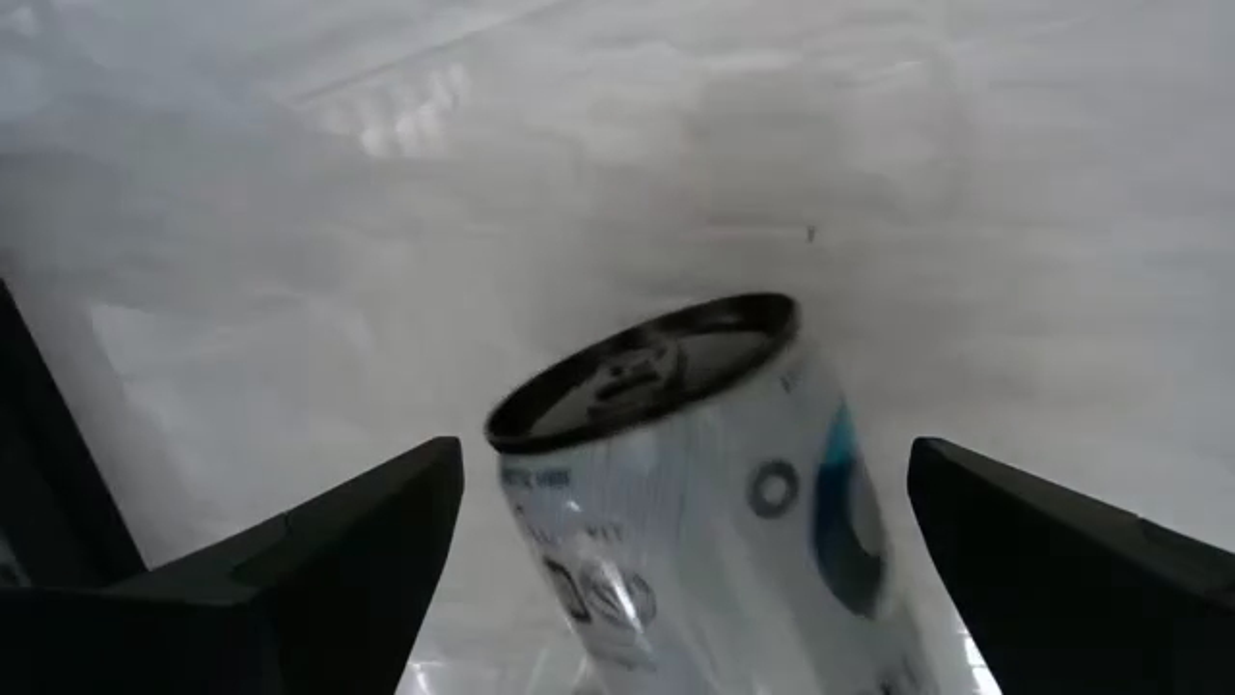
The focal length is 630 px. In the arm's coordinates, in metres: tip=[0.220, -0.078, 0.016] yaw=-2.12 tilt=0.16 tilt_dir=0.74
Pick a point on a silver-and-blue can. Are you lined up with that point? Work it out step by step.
Silver-and-blue can: at (697, 481)
Spot straight below the gripper: (681, 463)
Offset right in the image ≈ 0.004 m
Offset up in the image ≈ 0.012 m (measured in the arm's xy plane; from this camera angle, the point appears below the landing spot)
Image right, in the arm's axes = (cos(yaw), sin(yaw)) = (cos(-2.12), sin(-2.12)) = (-0.522, -0.853)
Image up, in the arm's axes = (-sin(yaw), cos(yaw)) = (0.853, -0.522)
Move = offset right × image right + offset up × image up = 0.004 × (-0.522, -0.853) + 0.012 × (0.853, -0.522) = (0.008, -0.010) m
Target = tip + move = (0.220, -0.078) + (0.008, -0.010) = (0.228, -0.088) m
Distance to move = √(0.008² + (-0.010)²) = 0.013 m
Lined up (within 0.02 m)? 0.013 < 0.02, so yes
